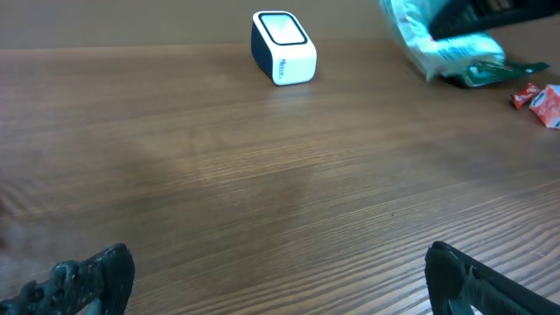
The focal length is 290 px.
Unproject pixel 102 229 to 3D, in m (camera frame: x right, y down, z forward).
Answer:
(-0.164, 0.066, 0.259)

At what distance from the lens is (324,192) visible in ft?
1.080

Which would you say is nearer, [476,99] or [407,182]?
[407,182]

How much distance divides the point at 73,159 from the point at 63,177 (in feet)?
0.087

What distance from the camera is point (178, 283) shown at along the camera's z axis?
234 mm

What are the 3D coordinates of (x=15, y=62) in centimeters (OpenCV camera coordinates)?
(-42.0, -15.2, 44.5)

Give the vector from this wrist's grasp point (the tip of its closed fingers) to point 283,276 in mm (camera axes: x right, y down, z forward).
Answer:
(3, 71, 156)

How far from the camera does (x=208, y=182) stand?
0.318 metres

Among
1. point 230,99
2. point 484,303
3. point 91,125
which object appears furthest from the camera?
point 230,99

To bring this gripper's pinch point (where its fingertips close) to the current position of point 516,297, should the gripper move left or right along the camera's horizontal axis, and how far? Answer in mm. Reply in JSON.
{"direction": "right", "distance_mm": 55}

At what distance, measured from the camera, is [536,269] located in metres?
0.293

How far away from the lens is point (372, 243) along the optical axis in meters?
0.288

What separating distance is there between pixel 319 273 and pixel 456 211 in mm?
196

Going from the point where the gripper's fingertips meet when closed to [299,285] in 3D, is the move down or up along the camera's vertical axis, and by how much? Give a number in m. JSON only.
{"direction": "down", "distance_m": 0.077}

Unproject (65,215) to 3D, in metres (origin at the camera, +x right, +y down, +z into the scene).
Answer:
(-0.203, 0.054, 0.264)

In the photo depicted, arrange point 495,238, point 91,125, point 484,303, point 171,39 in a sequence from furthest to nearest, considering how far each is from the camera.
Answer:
point 171,39, point 91,125, point 495,238, point 484,303

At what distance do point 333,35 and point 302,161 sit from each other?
468 mm

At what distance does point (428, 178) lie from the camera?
375 mm

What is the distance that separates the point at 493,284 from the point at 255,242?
222 mm

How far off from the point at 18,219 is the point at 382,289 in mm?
336

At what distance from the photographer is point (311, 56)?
1.606ft

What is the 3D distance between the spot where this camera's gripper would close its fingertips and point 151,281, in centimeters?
18.5

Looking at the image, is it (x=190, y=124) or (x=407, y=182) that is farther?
(x=190, y=124)

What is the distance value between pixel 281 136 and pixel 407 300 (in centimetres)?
24.1

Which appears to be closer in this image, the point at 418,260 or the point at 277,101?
the point at 418,260

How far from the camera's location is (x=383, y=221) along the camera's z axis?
31.1cm

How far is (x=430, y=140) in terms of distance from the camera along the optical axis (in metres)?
0.440
